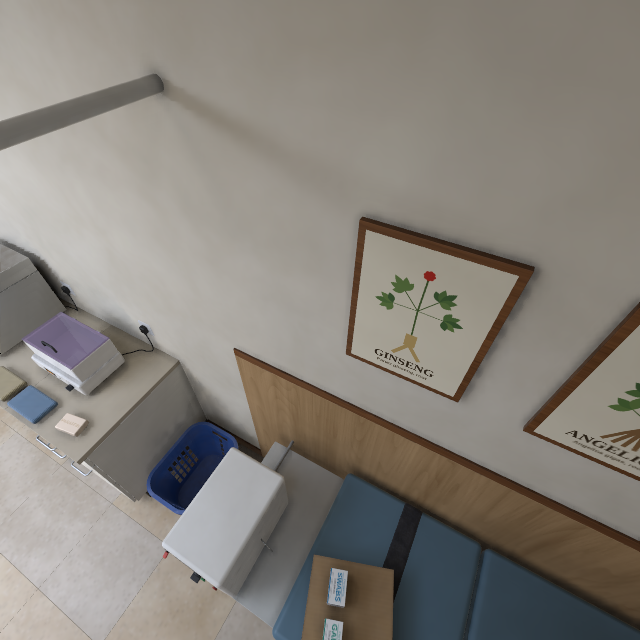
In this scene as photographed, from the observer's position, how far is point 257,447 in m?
2.193

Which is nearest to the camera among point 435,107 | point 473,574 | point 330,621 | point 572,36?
point 572,36

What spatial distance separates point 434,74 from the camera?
20.71 inches

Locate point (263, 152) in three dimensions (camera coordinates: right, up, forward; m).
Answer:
(-0.120, 0.355, 0.761)

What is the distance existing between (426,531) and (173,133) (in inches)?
64.26

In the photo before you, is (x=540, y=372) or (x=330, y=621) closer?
(x=540, y=372)

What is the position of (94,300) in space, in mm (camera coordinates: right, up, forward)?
(-1185, 102, 1889)

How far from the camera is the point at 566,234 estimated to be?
1.903ft

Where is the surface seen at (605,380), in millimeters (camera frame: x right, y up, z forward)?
(557, -118, 701)

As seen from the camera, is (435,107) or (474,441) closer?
(435,107)

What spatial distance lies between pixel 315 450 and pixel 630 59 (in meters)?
1.647

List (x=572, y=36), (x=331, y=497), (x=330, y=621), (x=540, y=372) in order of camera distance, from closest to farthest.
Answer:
1. (x=572, y=36)
2. (x=540, y=372)
3. (x=330, y=621)
4. (x=331, y=497)

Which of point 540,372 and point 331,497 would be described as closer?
point 540,372

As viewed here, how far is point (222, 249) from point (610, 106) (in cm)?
88.9

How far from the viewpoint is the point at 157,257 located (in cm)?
127.1

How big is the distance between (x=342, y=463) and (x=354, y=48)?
1.553 metres

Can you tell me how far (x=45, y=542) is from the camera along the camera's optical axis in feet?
6.292

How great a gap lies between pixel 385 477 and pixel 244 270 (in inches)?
41.99

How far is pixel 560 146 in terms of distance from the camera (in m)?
0.509

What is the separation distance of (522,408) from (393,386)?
34.3 centimetres

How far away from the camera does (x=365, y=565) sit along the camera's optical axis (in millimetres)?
1330

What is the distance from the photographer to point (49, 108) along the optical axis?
616 millimetres

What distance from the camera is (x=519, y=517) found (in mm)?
1210
